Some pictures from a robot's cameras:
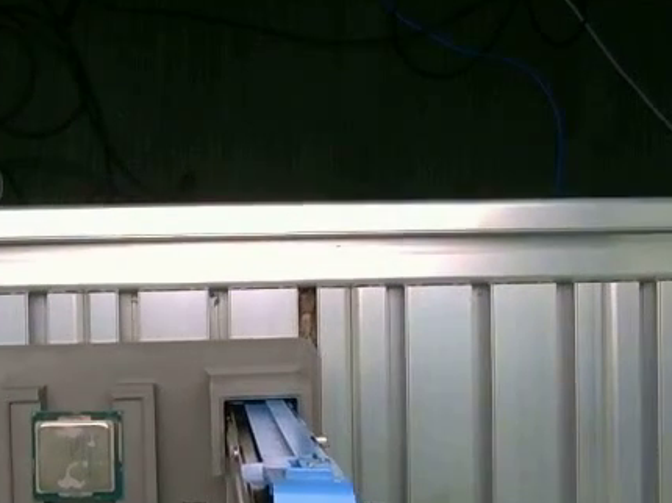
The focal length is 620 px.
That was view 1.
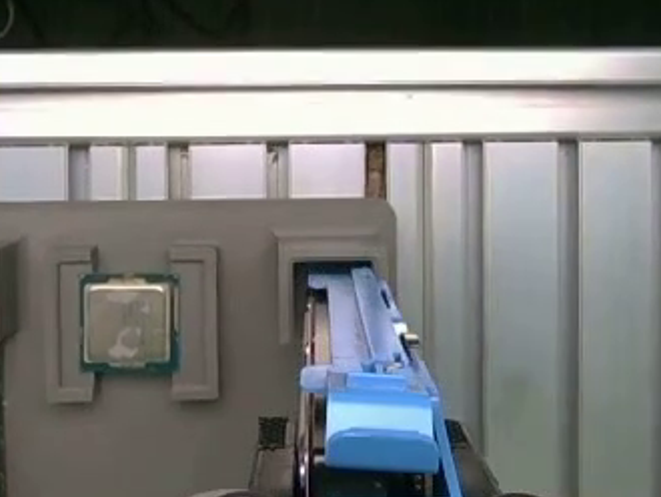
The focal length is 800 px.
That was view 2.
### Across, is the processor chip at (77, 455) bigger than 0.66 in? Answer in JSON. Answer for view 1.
{"estimate": true}

